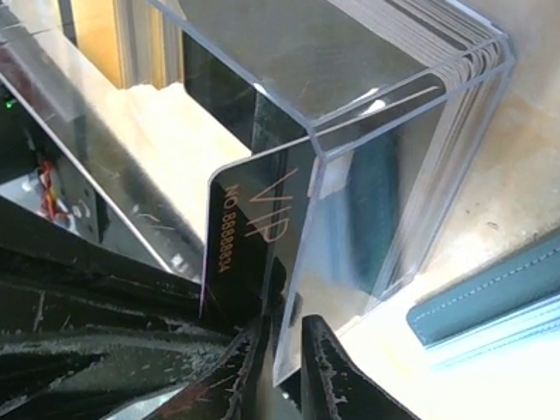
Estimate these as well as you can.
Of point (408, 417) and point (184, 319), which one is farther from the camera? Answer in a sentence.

Point (184, 319) is more distant.

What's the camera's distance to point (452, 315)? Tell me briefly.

7.2 inches, roughly.

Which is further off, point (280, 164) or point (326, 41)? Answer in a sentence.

That would be point (326, 41).

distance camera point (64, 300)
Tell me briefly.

4.3 inches.

